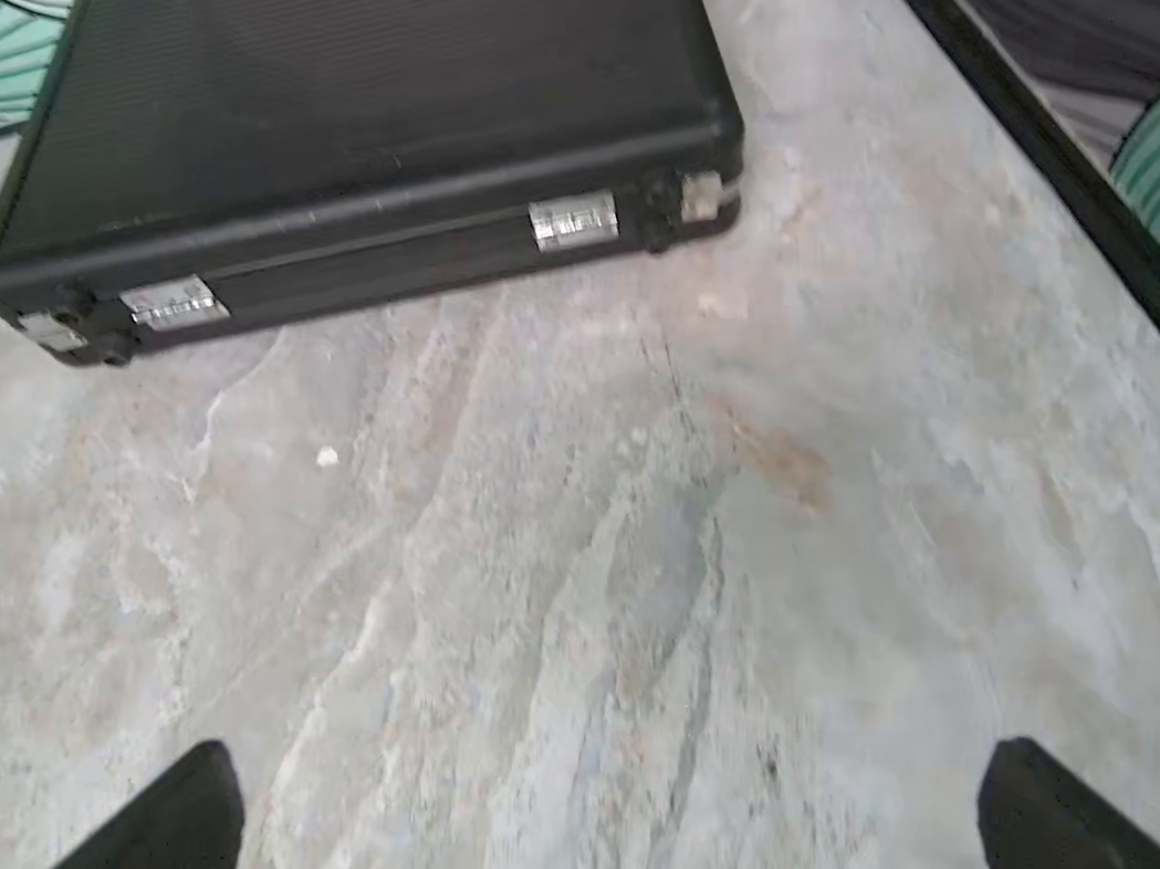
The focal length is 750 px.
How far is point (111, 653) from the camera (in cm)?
26.6
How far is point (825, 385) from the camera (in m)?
0.290
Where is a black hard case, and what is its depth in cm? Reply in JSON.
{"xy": [324, 93], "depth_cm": 30.8}
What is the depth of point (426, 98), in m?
0.299
